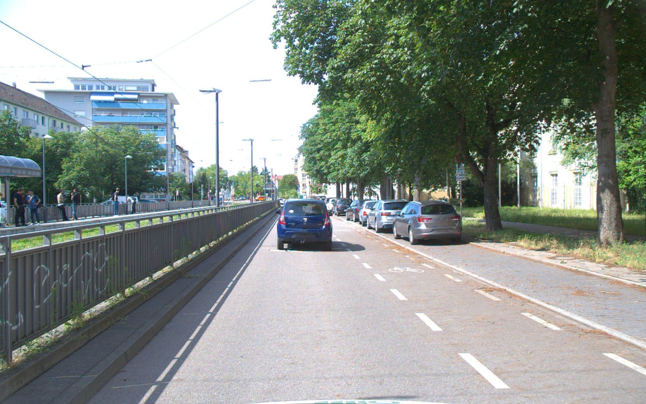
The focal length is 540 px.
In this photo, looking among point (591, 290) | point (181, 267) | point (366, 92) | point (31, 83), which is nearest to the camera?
point (591, 290)

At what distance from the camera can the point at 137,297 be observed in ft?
23.2

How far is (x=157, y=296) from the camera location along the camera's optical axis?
309 inches

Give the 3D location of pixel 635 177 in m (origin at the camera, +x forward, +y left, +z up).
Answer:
(31.48, -17.80, 1.15)

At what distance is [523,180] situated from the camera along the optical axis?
5930 centimetres

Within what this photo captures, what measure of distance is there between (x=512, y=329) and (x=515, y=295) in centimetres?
260

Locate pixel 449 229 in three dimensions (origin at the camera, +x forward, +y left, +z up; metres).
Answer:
(18.25, -4.07, -0.97)

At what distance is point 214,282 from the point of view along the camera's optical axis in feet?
32.8

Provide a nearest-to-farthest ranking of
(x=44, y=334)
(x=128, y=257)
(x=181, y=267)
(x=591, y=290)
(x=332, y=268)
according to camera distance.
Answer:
1. (x=44, y=334)
2. (x=128, y=257)
3. (x=591, y=290)
4. (x=181, y=267)
5. (x=332, y=268)

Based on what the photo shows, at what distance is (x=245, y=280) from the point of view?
404 inches

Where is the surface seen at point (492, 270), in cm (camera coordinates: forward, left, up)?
(1180, -355, -149)

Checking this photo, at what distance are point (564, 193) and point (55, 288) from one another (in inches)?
2030

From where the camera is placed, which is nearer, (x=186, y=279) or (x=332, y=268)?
(x=186, y=279)

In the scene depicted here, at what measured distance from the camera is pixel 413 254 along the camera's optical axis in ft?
51.3

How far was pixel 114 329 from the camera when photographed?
5.83 m

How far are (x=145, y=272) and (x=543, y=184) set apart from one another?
173 feet

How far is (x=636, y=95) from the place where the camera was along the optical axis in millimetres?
19278

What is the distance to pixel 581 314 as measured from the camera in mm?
7372

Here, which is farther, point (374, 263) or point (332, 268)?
point (374, 263)

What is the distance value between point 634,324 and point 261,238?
15.3 m

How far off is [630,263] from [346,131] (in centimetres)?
3073

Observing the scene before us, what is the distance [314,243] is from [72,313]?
11120 mm

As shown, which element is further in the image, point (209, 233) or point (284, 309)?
point (209, 233)
